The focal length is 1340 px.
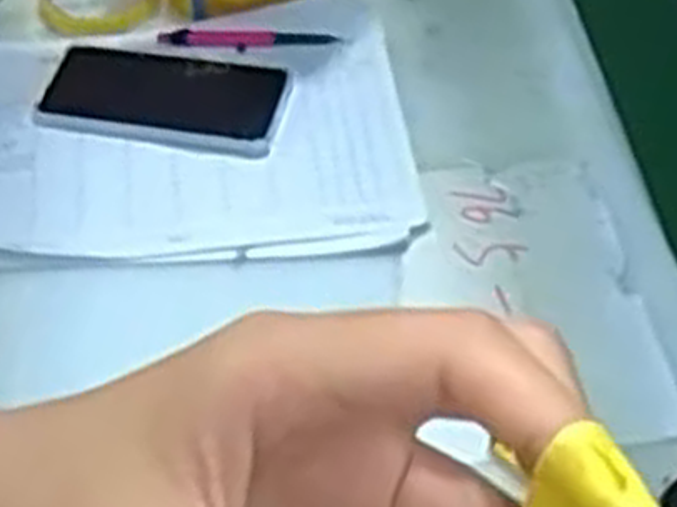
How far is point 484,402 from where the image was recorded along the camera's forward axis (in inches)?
8.94

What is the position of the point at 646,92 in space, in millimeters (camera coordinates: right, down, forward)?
(208, -110, 934)

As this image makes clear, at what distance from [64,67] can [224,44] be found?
114 millimetres

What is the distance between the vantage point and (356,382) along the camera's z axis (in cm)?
23.5

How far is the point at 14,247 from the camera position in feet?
2.590

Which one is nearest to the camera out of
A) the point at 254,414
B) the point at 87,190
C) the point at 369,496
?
the point at 254,414

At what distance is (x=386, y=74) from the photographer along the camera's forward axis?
0.923m

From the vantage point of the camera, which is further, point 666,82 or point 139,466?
point 666,82

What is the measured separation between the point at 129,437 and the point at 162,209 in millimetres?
586

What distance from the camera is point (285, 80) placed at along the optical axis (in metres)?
0.890

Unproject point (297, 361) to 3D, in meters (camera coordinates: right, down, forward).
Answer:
(-0.007, 0.019, 0.238)

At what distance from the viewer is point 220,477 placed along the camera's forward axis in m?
0.244

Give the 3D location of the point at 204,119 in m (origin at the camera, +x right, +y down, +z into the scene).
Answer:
(-0.088, -0.088, 0.868)

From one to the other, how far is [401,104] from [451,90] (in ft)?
0.112

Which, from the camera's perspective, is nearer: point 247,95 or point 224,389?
point 224,389

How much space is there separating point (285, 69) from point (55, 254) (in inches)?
8.66

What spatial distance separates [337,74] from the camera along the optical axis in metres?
0.914

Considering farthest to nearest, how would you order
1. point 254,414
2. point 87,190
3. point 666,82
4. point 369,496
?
point 666,82 → point 87,190 → point 369,496 → point 254,414

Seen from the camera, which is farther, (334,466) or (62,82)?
(62,82)

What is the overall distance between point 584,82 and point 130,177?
0.298 m

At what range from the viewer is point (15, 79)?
0.925 meters

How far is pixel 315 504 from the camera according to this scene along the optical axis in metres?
0.268
